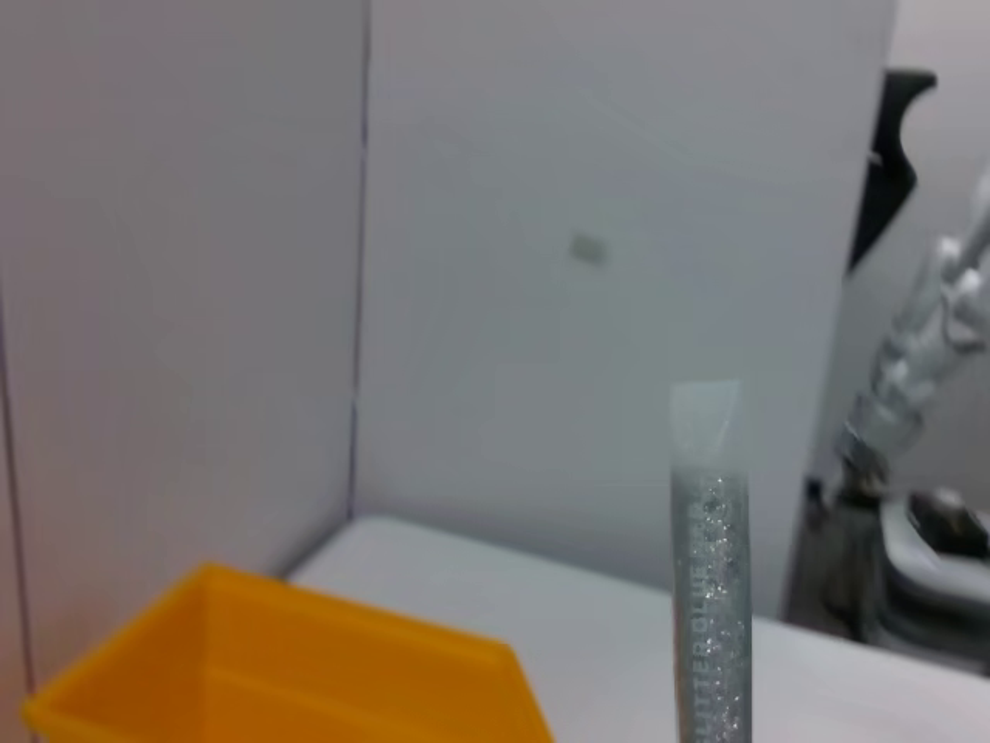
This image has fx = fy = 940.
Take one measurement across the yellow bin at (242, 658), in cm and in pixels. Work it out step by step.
Physical span ≈ 20.4 cm
Edge pixels: (92, 654), (512, 654)
Span in the image = 512 - 92 = 420 px
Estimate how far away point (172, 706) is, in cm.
50.6
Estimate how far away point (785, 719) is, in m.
0.645
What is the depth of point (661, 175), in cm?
75.7
